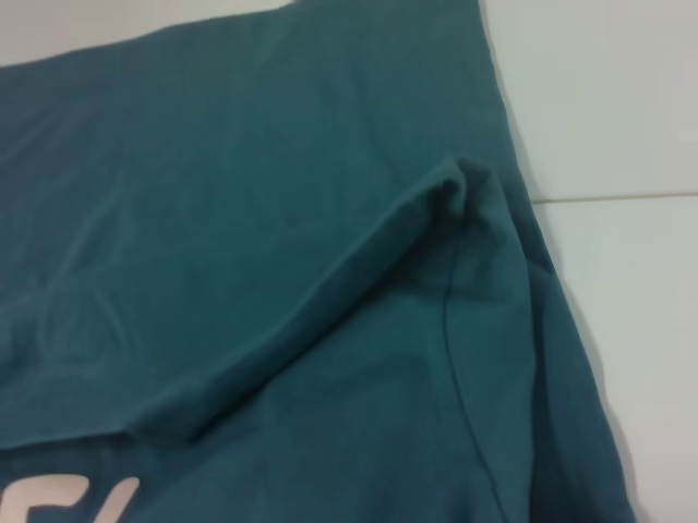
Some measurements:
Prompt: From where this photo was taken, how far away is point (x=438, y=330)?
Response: Approximately 27.4 cm.

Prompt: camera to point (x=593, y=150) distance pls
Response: 32.6 cm, roughly.

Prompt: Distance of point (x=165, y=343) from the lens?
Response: 30.3 cm.

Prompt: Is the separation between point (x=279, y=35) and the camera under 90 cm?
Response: yes

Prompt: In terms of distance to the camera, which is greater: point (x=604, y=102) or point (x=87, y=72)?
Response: Probably point (x=87, y=72).

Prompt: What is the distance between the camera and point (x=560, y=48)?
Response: Maybe 38.6 cm.

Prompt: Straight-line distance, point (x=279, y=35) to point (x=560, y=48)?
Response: Close to 19.1 cm.

